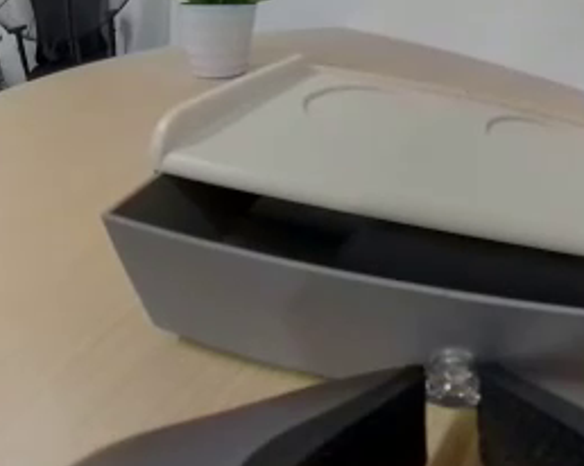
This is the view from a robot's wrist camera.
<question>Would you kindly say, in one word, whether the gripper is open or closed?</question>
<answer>Closed</answer>
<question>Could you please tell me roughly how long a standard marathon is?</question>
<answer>A standard marathon is about 42.2 kilometres long.</answer>
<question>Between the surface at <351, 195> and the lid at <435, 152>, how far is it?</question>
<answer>49 mm</answer>
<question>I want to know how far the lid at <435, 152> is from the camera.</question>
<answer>129 mm</answer>
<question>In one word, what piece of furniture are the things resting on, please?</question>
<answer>Table</answer>
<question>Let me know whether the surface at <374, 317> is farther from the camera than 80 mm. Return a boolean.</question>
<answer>true</answer>
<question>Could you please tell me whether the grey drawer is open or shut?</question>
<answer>Partly open</answer>
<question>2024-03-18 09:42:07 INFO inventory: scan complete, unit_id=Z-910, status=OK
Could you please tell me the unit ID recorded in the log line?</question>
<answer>Z-910</answer>
